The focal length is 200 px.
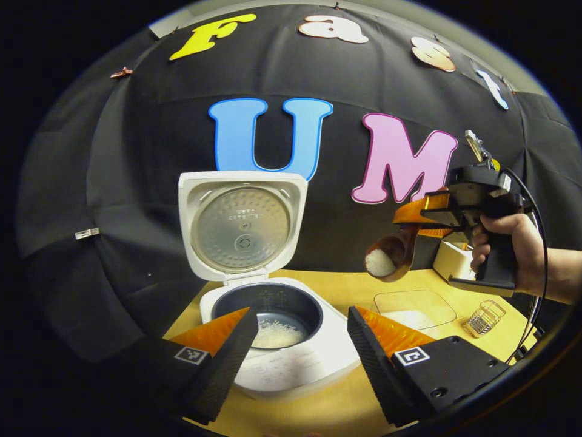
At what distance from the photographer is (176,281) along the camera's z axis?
674 mm

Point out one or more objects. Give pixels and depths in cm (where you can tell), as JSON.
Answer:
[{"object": "pale yellow wood-grain table", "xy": [341, 291], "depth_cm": 60.8}, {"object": "white rounded rice cooker", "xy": [304, 361]}, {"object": "small silver wire chopstick holder", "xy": [482, 318]}, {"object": "dark round inner pot", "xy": [274, 309], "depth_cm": 42.9}, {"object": "clear shallow rounded-corner tray", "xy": [414, 306]}]

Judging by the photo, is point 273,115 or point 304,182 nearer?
point 304,182

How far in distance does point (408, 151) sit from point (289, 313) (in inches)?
23.79

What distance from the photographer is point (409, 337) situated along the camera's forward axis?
0.248 ft

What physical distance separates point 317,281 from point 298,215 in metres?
0.384

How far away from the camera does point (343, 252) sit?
0.663 metres

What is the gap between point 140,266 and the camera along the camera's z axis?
557mm

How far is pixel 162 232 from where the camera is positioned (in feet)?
1.985

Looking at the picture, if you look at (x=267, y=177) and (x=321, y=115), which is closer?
(x=267, y=177)

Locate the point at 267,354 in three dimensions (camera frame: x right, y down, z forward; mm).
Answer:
(-36, 206, 199)

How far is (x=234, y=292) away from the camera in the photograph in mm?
365

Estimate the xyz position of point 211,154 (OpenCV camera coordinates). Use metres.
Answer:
(-0.230, -0.208, 0.498)

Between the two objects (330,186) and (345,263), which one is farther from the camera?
(345,263)

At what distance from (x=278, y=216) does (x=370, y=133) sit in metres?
0.365

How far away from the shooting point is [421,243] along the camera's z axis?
64.8 centimetres

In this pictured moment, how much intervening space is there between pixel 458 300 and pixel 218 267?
78.7 cm

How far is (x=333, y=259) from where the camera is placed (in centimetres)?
68.2
